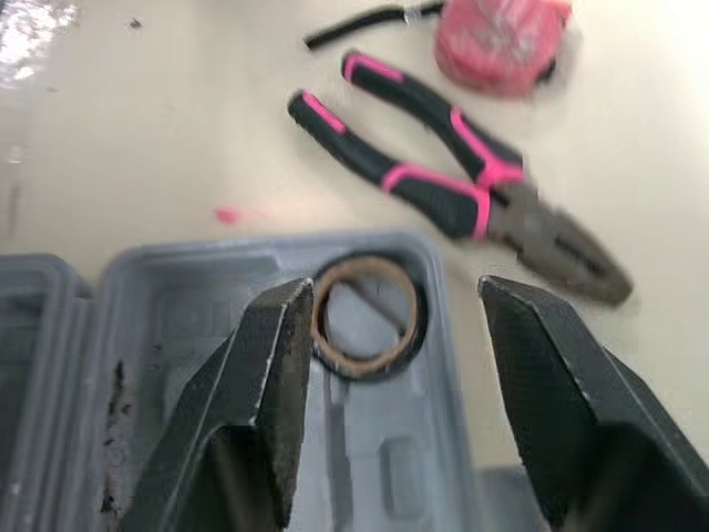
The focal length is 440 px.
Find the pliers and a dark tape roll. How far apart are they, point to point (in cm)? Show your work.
Pliers: pixel (501, 207), depth: about 16.5 cm
Dark tape roll: pixel (374, 368), depth: about 14.2 cm
Difference in the image plane: about 7.4 cm
Depth difference = 16.5 - 14.2 = 2.3 cm
Total distance = sqrt(difference in the image plane^2 + depth difference^2) = sqrt(7.4^2 + 2.3^2) = 7.7 cm
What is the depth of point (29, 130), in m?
0.20
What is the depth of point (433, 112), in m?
0.18
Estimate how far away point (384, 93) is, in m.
0.19
